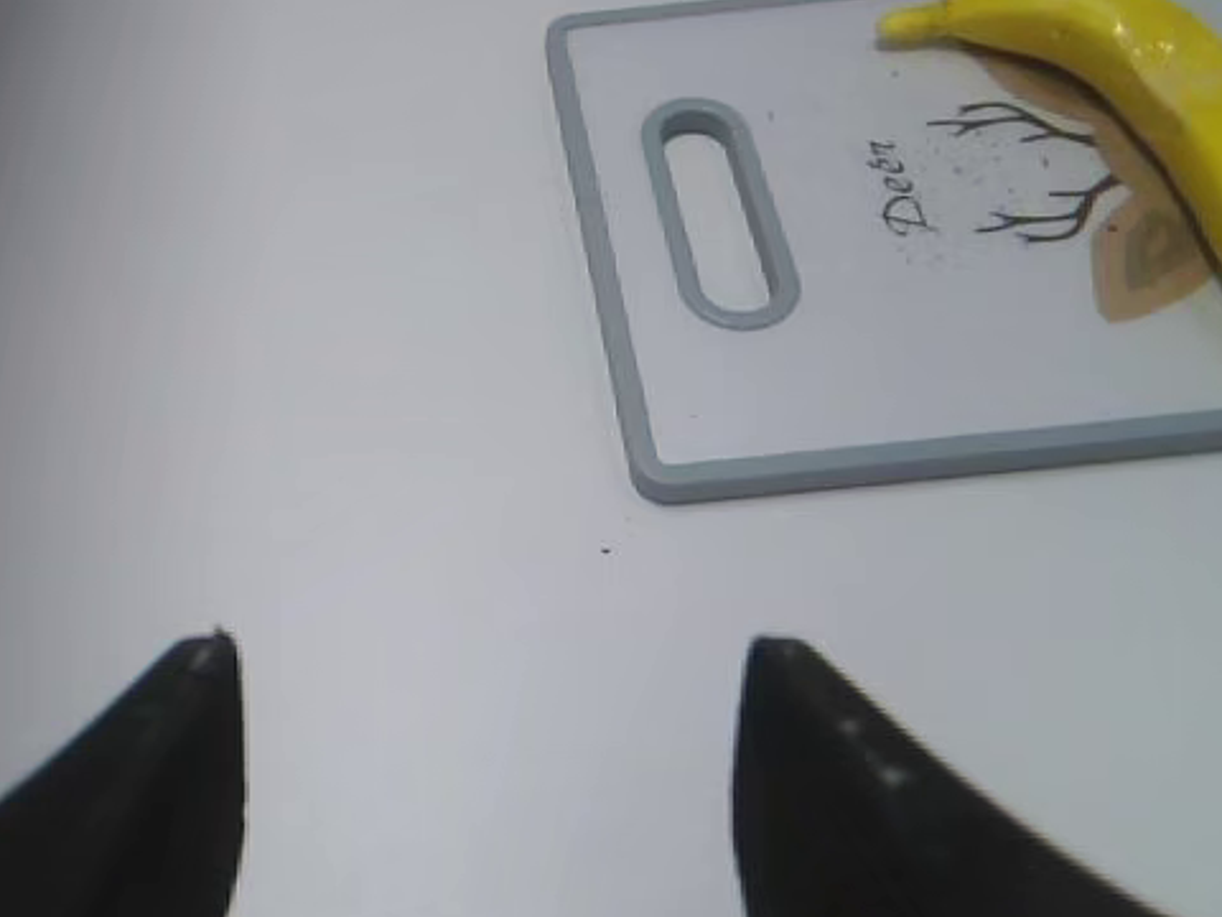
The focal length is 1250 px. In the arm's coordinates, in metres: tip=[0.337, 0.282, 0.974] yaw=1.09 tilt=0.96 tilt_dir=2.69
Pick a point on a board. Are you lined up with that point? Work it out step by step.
Board: at (864, 411)
Spot straight below the gripper: below the picture
Offset right in the picture ≈ 0.115 m
Offset up in the picture ≈ 0.181 m
Picture right, in the arm's axes = (cos(yaw), sin(yaw)) = (cos(1.09), sin(1.09)) = (0.462, 0.887)
Picture up, in the arm's axes = (-sin(yaw), cos(yaw)) = (-0.887, 0.462)
Move = offset right * picture right + offset up * picture up = 0.115 * (0.462, 0.887) + 0.181 * (-0.887, 0.462) = (-0.107, 0.186) m
New position = tip + move = (0.337, 0.282) + (-0.107, 0.186) = (0.230, 0.468) m
Length of the move = sqrt((-0.107)^2 + 0.186^2) = 0.215 m
Lined up (within 0.02 m)? 0.215 >= 0.02, so no
